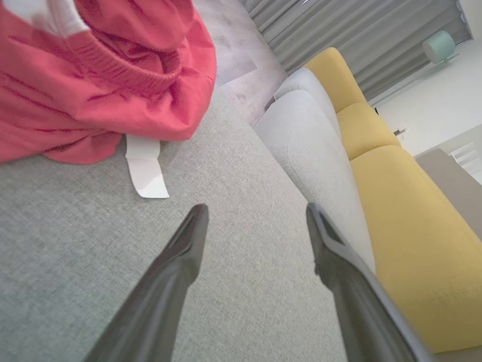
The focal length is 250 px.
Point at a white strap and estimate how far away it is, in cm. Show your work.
Pixel: (148, 167)
Endpoints: (129, 169), (159, 164)
Apparent span = √((159 − 129)² + (169 − 164)²) = 30 px
Real span ≈ 2.3 cm
Depth = focal length × real span / apparent span = 250 × 2.3 / 30 = 19.2 cm
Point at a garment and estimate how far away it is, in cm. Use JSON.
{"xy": [60, 74], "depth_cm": 10.5}
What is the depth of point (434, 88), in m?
2.420
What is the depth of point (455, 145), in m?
1.678
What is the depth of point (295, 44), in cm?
316.2
